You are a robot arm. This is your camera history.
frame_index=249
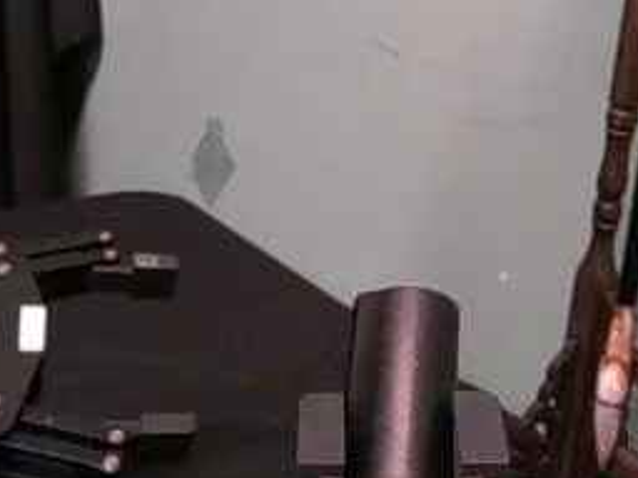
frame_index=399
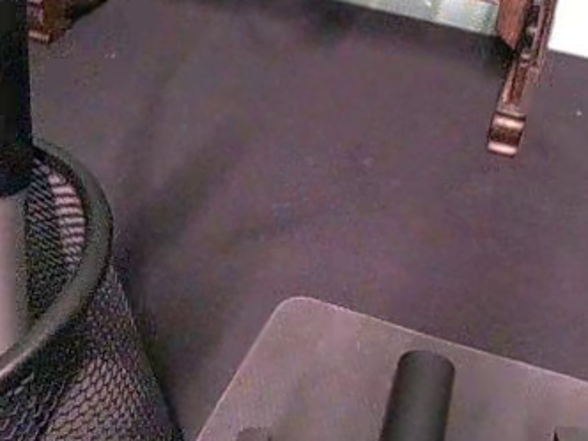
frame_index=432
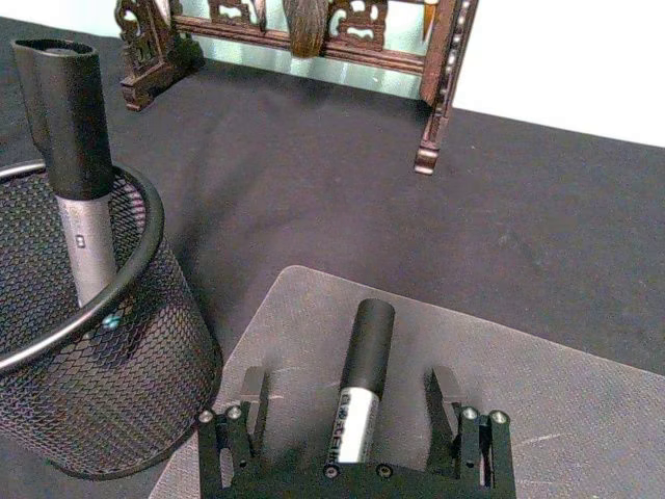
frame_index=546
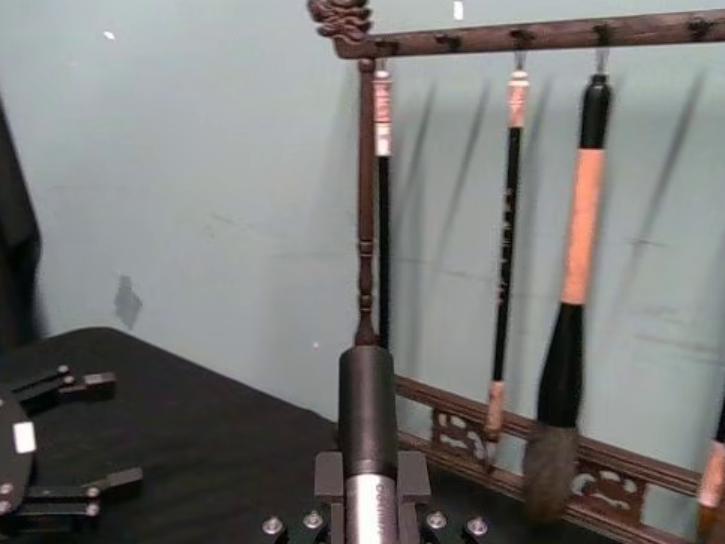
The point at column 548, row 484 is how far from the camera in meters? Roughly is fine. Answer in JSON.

{"estimate_m": 0.34}

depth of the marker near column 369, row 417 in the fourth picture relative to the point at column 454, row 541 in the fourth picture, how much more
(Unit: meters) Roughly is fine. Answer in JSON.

{"estimate_m": 0.03}

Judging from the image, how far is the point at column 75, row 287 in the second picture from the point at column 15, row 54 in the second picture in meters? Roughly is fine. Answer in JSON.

{"estimate_m": 0.05}

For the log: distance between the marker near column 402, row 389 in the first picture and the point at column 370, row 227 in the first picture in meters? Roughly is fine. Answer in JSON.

{"estimate_m": 0.50}

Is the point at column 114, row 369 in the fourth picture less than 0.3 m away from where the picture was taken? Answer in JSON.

{"estimate": false}

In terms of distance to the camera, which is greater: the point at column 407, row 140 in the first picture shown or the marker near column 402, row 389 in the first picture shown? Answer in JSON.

{"estimate": "point at column 407, row 140 in the first picture shown"}

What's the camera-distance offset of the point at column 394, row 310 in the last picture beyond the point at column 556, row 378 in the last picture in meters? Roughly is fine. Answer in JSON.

{"estimate_m": 0.17}

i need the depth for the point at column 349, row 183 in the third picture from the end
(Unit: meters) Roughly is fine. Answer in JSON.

{"estimate_m": 0.31}

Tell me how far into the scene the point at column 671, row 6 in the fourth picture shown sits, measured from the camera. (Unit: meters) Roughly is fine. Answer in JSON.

{"estimate_m": 0.33}

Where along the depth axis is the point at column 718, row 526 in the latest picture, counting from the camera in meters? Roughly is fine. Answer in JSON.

{"estimate_m": 0.32}

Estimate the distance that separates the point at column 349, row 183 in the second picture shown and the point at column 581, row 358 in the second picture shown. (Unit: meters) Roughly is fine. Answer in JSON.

{"estimate_m": 0.12}

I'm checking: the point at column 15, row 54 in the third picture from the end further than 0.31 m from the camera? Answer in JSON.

{"estimate": false}

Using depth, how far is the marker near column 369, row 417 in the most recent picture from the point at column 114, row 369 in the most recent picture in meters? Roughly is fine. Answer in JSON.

{"estimate_m": 0.61}

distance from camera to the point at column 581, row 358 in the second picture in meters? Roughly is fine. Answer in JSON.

{"estimate_m": 0.23}

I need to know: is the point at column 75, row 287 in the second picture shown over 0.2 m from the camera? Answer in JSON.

{"estimate": false}

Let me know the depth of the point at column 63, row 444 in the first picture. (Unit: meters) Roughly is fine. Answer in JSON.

{"estimate_m": 0.33}

